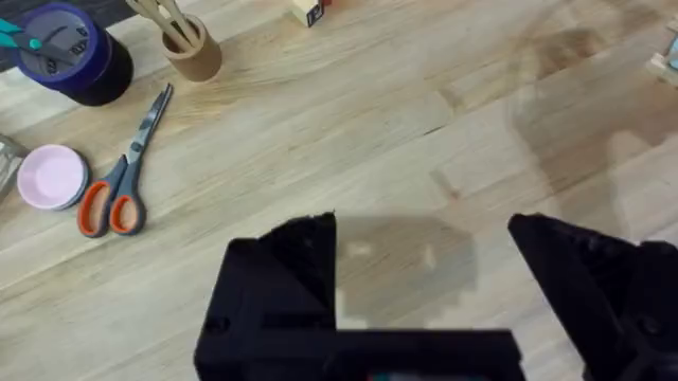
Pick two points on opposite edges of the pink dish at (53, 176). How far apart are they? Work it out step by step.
True size ≈ 8.1 cm
Edges: (53, 144), (53, 210)
Size in the image = 210 - 144 = 66 px
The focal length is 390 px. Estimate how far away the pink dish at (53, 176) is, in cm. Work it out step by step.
Distance = focal length × true size / size in the image = 390 × 8.1 / 66 = 47.9 cm
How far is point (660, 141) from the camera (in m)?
0.47
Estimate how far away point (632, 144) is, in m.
0.47
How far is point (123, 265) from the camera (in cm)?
46.3
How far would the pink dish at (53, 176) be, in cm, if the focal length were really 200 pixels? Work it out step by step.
Distance = focal length × true size / size in the image = 200 × 8.1 / 66 = 24.5 cm
